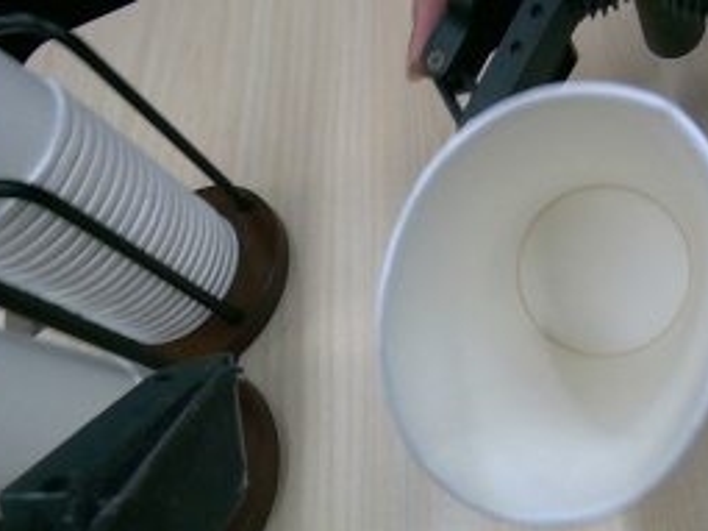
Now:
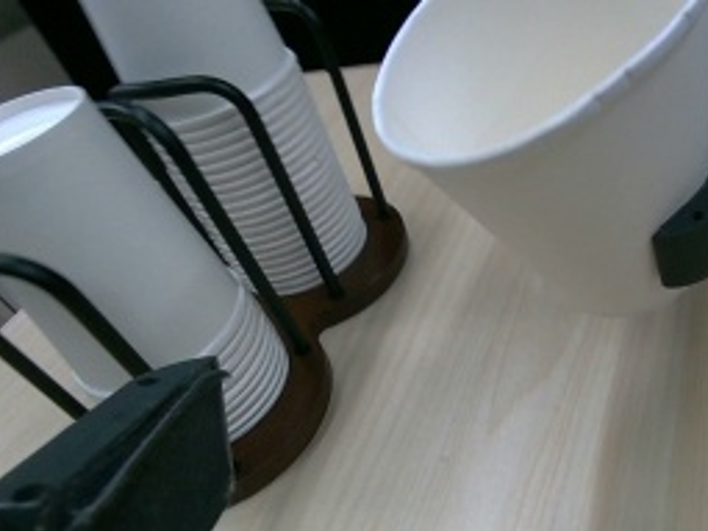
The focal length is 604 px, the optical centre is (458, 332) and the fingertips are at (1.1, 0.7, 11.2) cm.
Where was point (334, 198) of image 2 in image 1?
[186, 224]
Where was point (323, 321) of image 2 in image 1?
[235, 350]
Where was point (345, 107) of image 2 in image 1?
[130, 98]
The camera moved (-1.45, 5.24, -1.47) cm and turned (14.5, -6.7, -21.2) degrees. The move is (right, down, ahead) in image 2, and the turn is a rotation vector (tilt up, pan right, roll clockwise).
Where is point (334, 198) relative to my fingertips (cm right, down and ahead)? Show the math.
Same point in image 1: (186, 224)
Lens distortion: small
Corrected for the turn = (186, 224) rotated by (-14.5, 6.7, 21.2) degrees = (298, 304)
Disparity in y = 304 - 198 = 106 px
Pixels from centre = 304 - 332 = -28 px
Depth = (focal length * move down - pixels from centre * move ahead) / disparity = (604 * 5.24 - (-28) * (-1.47)) / 106 = (3164.96 - 41.16) / 106 = 3123.8 / 106 = 29.5 cm
Right of the camera = (x - centre x) * depth / focal length = (334 - 458) * 29.5 / 604 = -6.1 cm
Down from the camera = (y - centre y) * depth / focal length = (198 - 332) * 29.5 / 604 = -6.5 cm
From the fingertips = (right, down, depth) - fingertips = (-6.1, -6.5, 29.5) - (1.1, 0.7, 11.2) = (-7.2, -7.2, 18.3) cm
Between the fingers? no
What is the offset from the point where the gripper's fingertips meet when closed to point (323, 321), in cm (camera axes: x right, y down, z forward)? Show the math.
Same point in image 1: (235, 350)
Lens distortion: small
Corrected for the turn = (235, 350) rotated by (-14.5, 6.7, 21.2) degrees = (288, 431)
Disparity in y = 431 - 321 = 110 px
Pixels from centre = 431 - 332 = 99 px
Depth = (focal length * move down - pixels from centre * move ahead) / disparity = (604 * 5.24 - 99 * (-1.47)) / 110 = (3164.96 - (-145.53)) / 110 = 3310.49 / 110 = 30.1 cm
Right of the camera = (x - centre x) * depth / focal length = (323 - 458) * 30.1 / 604 = -6.7 cm
Down from the camera = (y - centre y) * depth / focal length = (321 - 332) * 30.1 / 604 = -0.5 cm
From the fingertips = (right, down, depth) - fingertips = (-6.7, -0.5, 30.1) - (1.1, 0.7, 11.2) = (-7.8, -1.2, 18.9) cm
Between the fingers? no
